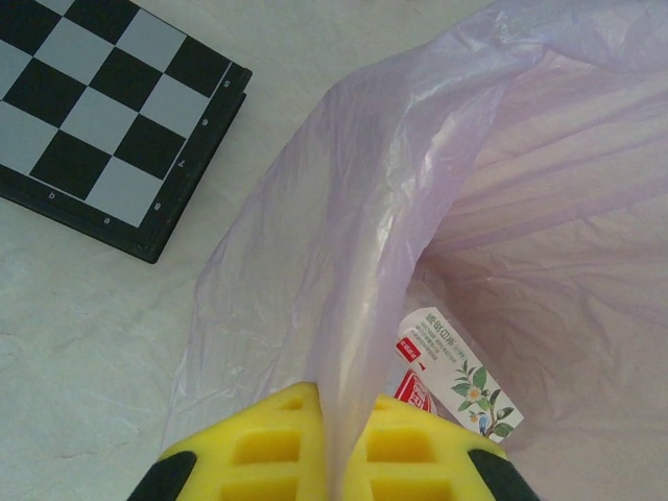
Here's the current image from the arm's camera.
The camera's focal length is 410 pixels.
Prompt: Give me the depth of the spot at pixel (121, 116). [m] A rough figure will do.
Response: ~0.31m

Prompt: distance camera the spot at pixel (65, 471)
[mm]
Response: ~304mm

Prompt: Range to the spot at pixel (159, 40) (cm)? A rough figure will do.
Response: ~33cm

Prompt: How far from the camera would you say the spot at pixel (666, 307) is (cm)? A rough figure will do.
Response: ~23cm

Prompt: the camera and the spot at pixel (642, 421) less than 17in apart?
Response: Yep

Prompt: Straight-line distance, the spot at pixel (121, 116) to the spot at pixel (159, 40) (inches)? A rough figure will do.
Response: ~3in

